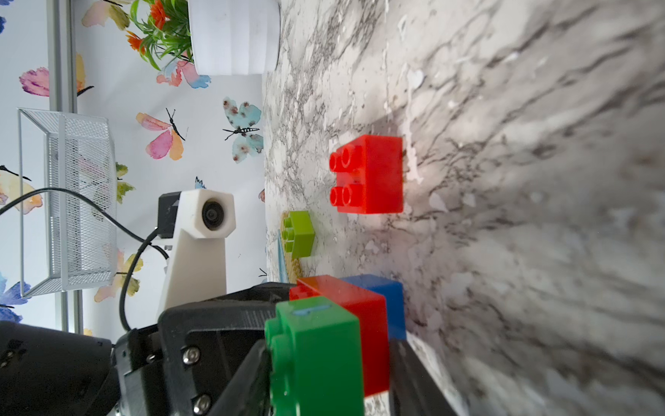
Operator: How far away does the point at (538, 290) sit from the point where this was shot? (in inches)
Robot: 2.6
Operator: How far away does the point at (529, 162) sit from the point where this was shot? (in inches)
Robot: 2.6
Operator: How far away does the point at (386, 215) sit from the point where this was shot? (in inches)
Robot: 5.0
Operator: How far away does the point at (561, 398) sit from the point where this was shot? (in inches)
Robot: 2.4
